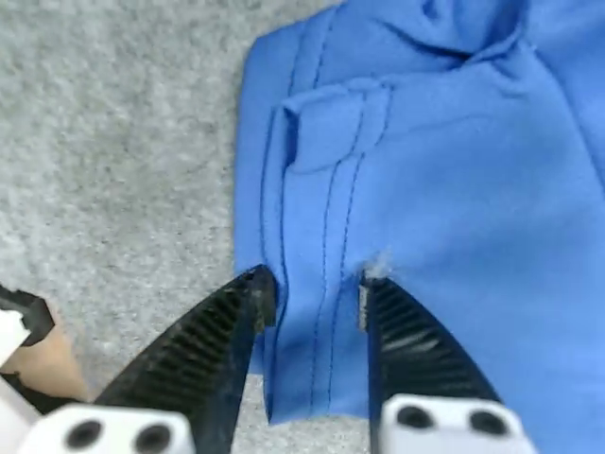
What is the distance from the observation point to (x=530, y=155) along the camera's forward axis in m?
0.095

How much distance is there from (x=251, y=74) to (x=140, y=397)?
7.0cm

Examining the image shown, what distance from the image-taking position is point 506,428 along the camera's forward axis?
7.2 cm

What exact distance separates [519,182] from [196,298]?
0.093 meters

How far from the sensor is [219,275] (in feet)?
0.411

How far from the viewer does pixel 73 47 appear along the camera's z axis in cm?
9.7

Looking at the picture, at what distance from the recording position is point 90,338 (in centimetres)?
14.4

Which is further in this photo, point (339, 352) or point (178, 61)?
point (339, 352)

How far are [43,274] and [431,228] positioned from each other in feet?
0.375

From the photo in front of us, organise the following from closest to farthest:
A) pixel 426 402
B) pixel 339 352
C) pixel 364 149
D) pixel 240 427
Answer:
pixel 426 402, pixel 364 149, pixel 339 352, pixel 240 427

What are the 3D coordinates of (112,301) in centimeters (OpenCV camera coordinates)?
(-5.7, 2.5, 13.4)

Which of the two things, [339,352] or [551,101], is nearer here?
[551,101]

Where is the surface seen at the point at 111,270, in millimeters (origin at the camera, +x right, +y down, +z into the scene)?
(-55, 14, 128)

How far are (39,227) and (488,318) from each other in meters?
0.127

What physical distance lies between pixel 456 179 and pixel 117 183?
0.085 meters

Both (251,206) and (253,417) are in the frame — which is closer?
(251,206)

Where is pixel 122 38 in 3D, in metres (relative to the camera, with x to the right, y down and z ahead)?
(-0.038, -0.040, 0.095)

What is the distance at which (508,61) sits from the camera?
0.289 ft

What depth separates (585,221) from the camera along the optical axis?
0.324 ft

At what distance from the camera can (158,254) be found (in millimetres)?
124

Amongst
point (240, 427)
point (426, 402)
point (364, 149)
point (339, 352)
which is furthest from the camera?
point (240, 427)

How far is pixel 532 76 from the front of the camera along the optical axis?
0.089m
